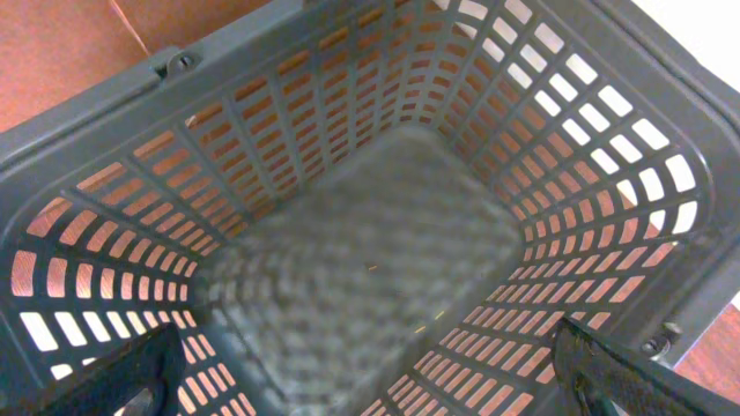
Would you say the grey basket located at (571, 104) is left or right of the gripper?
right
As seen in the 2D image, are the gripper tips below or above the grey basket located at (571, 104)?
below
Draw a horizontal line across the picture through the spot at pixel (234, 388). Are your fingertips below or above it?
above
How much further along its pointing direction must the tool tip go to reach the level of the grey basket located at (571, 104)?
~243 millimetres
